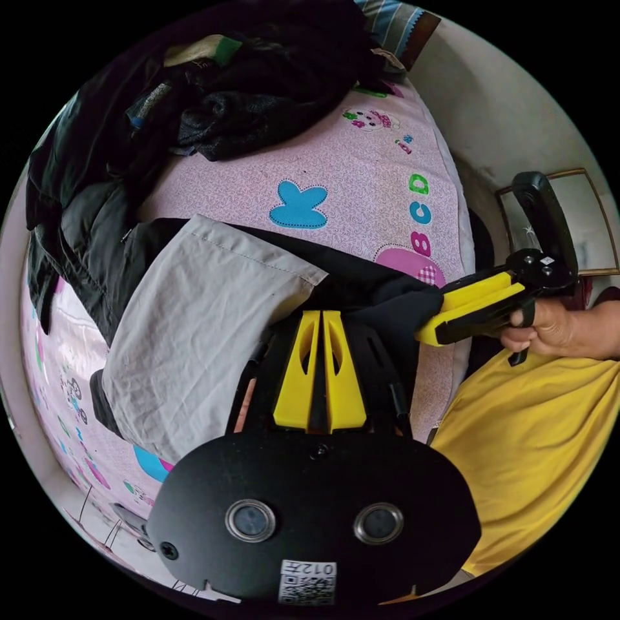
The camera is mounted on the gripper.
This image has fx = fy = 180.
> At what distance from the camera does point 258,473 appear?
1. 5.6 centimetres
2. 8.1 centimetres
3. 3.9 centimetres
3
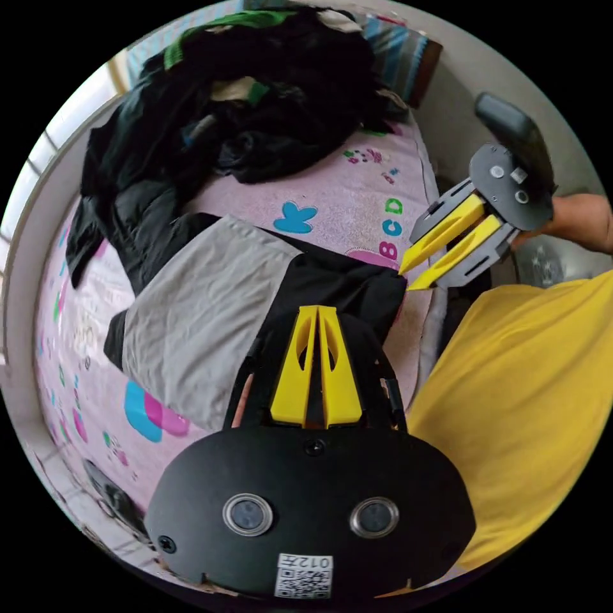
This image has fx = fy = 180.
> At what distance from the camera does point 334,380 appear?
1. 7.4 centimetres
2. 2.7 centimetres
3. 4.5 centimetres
1
